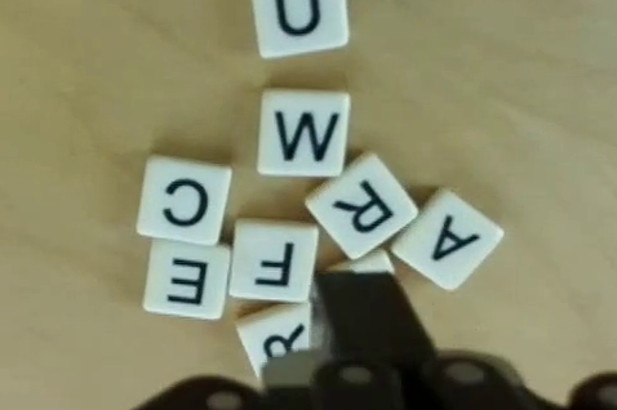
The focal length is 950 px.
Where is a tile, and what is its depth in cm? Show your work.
Location: (449, 240)
Edges: (420, 272), (476, 208)
Size in pixels = √((476 − 420)² + (272 − 208)²) = 85 px
Actual size ≈ 1.9 cm
Depth = focal length × actual size ÷ size in pixels = 950 × 1.9 ÷ 85 = 21.2 cm
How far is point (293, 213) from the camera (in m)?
0.215
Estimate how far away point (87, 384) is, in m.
0.231
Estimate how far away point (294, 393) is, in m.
0.133
